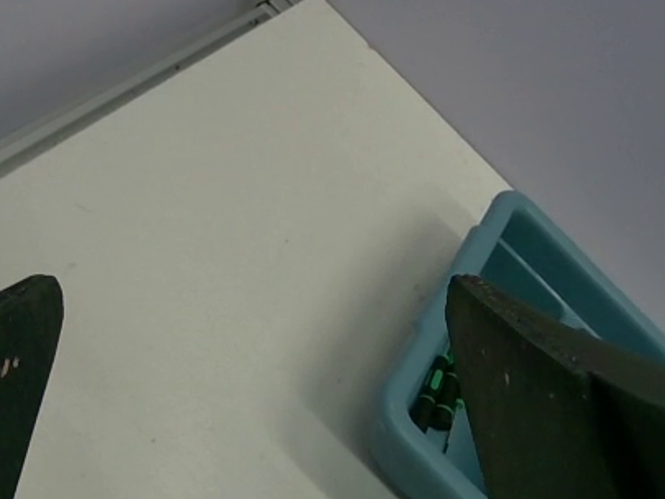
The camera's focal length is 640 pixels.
In this image, the depth of point (59, 261) is roughly 0.432 metres.
Of point (652, 122) and point (593, 240), the one with the larger depth is point (593, 240).
In this image, the depth of point (301, 283) is roughly 0.538 metres.
Comparing point (444, 402) with point (480, 51), the nearer to the camera is point (444, 402).
From the lens, point (158, 53) is about 0.622 metres away.
